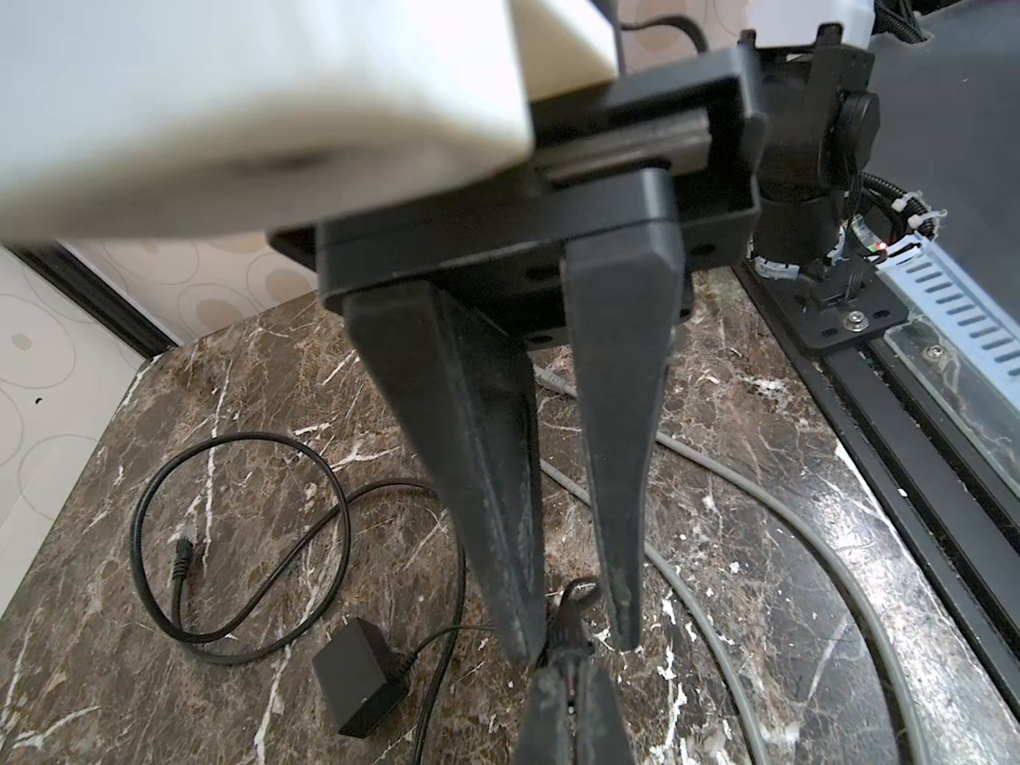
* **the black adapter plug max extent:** 5.8 cm.
